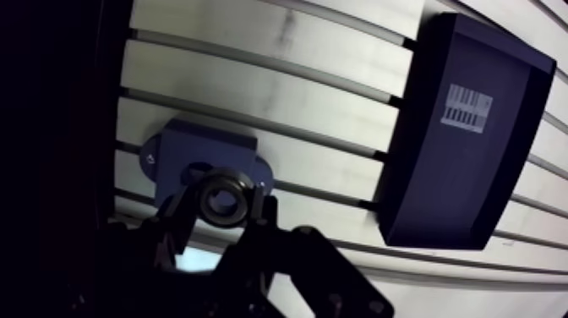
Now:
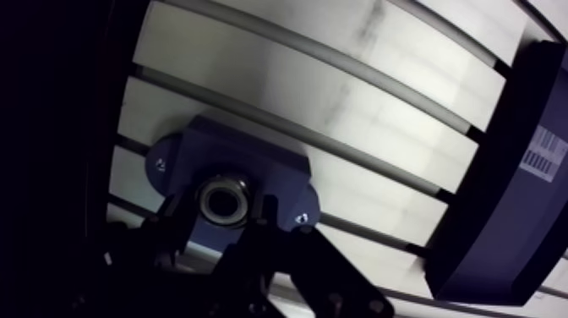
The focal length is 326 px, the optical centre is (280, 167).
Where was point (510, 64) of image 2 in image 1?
[415, 39]
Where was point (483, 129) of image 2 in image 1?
[400, 96]
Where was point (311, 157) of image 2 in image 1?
[260, 138]
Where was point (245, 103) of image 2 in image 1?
[205, 105]
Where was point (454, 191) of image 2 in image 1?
[386, 151]
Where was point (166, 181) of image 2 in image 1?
[155, 170]
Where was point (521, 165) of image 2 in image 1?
[444, 121]
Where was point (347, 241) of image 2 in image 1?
[303, 202]
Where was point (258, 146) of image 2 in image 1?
[216, 134]
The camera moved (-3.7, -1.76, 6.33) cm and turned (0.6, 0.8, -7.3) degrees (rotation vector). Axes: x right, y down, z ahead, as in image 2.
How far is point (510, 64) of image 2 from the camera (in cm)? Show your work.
Match in image 1: (415, 39)
Lens distortion: too large to triangulate
Depth ≈ 16.9 cm
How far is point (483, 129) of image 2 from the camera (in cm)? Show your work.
Match in image 1: (400, 96)
Lens distortion: too large to triangulate
Depth ≈ 19.0 cm
